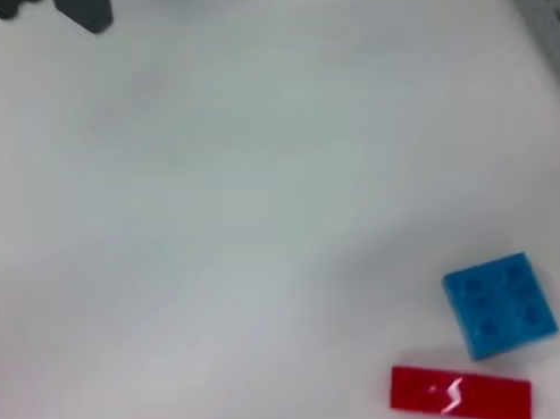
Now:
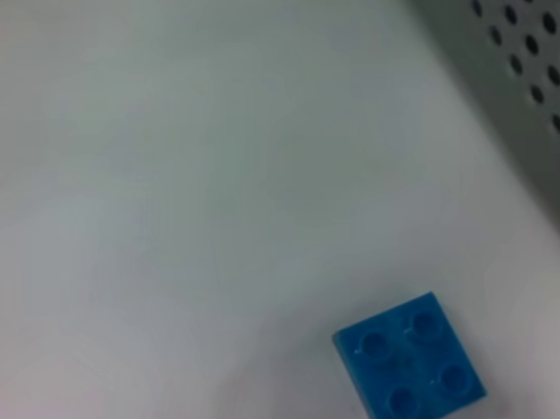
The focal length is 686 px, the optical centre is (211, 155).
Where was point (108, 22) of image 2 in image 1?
[282, 34]
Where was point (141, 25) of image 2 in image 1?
[306, 37]
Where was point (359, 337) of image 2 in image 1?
[461, 280]
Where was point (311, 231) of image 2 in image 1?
[430, 200]
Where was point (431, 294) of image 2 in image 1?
[522, 253]
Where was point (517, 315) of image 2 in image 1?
out of view
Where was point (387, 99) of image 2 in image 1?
[502, 102]
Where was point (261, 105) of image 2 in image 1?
[397, 102]
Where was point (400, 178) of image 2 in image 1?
[507, 165]
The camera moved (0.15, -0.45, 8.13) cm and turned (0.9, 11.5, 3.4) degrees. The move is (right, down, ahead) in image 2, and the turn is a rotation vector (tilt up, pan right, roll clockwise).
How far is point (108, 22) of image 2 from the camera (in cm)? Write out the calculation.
Match in image 1: (282, 34)
Lens distortion: small
With the camera's turn undone = (282, 34) rotated by (-0.9, -11.5, -3.4) degrees = (137, 45)
Parallax in x = 137 - 108 = 29 px
Pixels from centre = 137 - 211 = -74 px
Depth = (focal length × move right - pixels from centre × move ahead) / parallax = (686 × 0.15 - (-74) × 8.13) / 29 = (102.9 - (-601.62)) / 29 = 704.52 / 29 = 24.3 cm
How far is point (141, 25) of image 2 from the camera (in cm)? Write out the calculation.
Match in image 1: (306, 37)
Lens distortion: small
With the camera's turn undone = (306, 37) rotated by (-0.9, -11.5, -3.4) degrees = (161, 48)
Parallax in y = 48 - 25 = 23 px
Pixels from centre = 48 - 155 = -107 px
Depth = (focal length × move down - pixels from centre × move ahead) / parallax = (686 × (-0.45) - (-107) × 8.13) / 23 = (-308.7 - (-869.91)) / 23 = 561.21 / 23 = 24.4 cm
